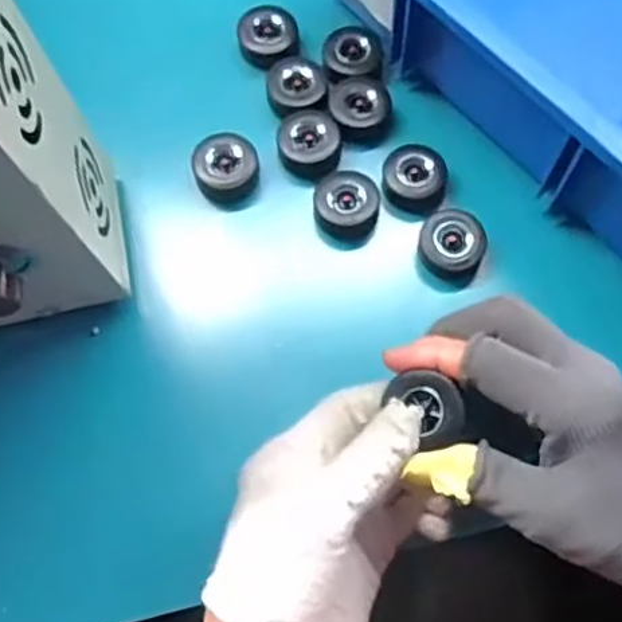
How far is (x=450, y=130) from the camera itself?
0.467 metres

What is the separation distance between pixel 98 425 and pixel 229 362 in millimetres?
131

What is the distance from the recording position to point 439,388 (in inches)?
12.65

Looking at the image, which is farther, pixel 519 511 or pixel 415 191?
pixel 415 191

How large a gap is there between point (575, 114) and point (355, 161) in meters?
0.147

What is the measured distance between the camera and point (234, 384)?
0.729m

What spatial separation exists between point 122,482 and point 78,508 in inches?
1.73

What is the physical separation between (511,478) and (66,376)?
1.438ft

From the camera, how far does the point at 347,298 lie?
2.447 ft

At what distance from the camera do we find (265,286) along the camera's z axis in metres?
0.730

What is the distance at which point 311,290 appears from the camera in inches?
29.45

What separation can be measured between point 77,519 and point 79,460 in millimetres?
49

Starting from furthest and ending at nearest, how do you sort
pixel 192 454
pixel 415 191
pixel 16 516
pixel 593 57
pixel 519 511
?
pixel 192 454
pixel 16 516
pixel 593 57
pixel 415 191
pixel 519 511

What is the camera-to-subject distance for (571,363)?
311 millimetres

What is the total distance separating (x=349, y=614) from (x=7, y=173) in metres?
0.219

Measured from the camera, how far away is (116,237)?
40.8 centimetres

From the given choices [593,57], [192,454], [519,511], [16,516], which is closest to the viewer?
[519,511]

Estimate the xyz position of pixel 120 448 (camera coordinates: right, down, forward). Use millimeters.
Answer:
(-167, 120, 682)

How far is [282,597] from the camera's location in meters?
0.290

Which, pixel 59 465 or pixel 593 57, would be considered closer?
pixel 593 57

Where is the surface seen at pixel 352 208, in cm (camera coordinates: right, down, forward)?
(2.4, -5.8, 43.0)

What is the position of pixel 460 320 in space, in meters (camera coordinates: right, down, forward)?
(0.068, 0.004, 0.337)

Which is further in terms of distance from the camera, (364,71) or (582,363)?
(364,71)
